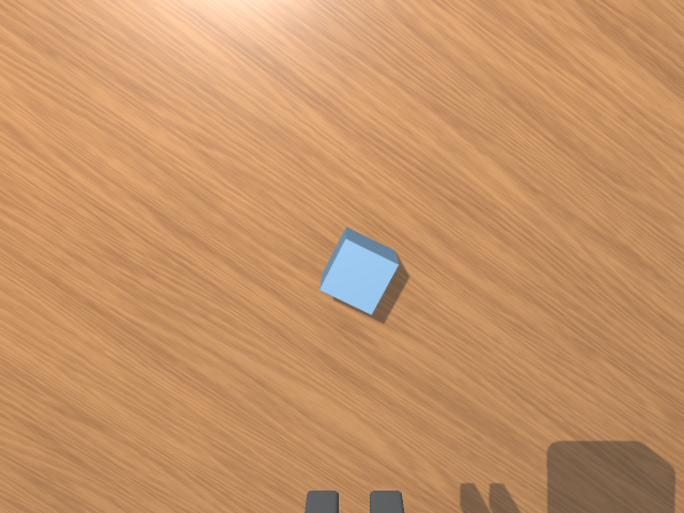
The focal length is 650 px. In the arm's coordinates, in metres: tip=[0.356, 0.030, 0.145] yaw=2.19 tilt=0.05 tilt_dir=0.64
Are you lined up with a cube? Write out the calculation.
Cube: at (358, 270)
Spot straight below the gripper: (352, 260)
Offset right in the picture ≈ 0.003 m
Offset up in the picture ≈ -0.005 m
Picture right, in the arm's axes = (cos(yaw), sin(yaw)) = (cos(2.19), sin(2.19)) = (-0.580, 0.814)
Picture up, in the arm's axes = (-sin(yaw), cos(yaw)) = (-0.814, -0.580)
Move = offset right × picture right + offset up × picture up = 0.003 × (-0.580, 0.814) + (-0.005) × (-0.814, -0.580) = (0.002, 0.005) m
New position = tip + move = (0.356, 0.030) + (0.002, 0.005) = (0.358, 0.035) m
Distance to move = √(0.002² + 0.005²) = 0.005 m
Lined up (within 0.02 m)? 0.005 < 0.02, so yes
